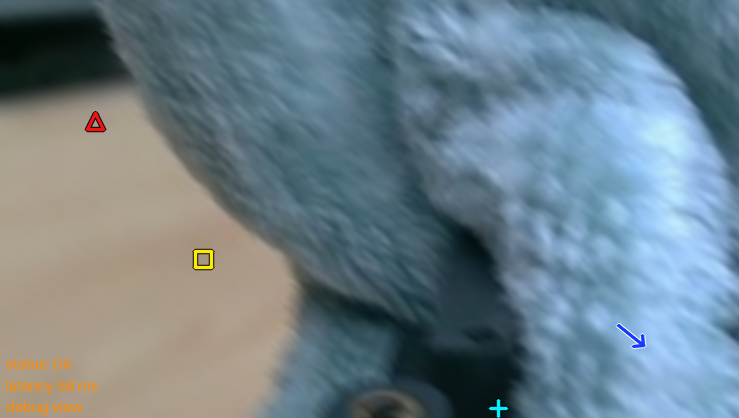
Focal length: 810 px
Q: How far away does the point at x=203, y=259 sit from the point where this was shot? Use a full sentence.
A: From the viewpoint of this photo, the point at x=203, y=259 is 40.0 centimeters away.
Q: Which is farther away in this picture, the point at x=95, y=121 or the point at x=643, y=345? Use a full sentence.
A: Given the point at x=95, y=121 and the point at x=643, y=345, the farther one from the lens is the point at x=95, y=121.
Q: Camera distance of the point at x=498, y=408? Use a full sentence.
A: Along the camera's viewing axis, the point at x=498, y=408 is 7.5 centimeters out.
